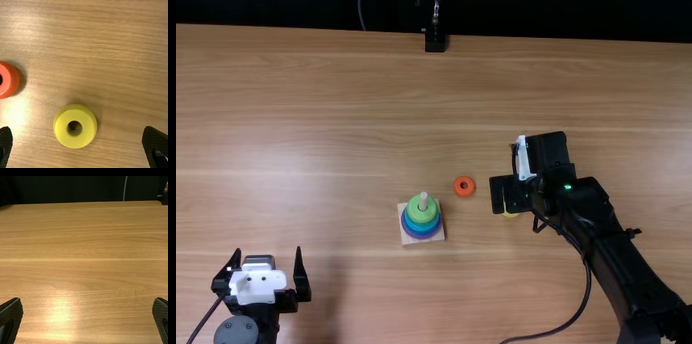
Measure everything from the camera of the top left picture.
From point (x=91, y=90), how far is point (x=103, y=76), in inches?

Somewhere around 0.8 in.

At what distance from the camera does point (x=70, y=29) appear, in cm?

Maybe 16.1 cm.

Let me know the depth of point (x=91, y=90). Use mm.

Around 164 mm.

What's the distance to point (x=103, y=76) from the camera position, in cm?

Around 16.4 cm.

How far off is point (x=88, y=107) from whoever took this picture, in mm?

About 164 mm.

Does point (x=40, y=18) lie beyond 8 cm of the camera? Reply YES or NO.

YES

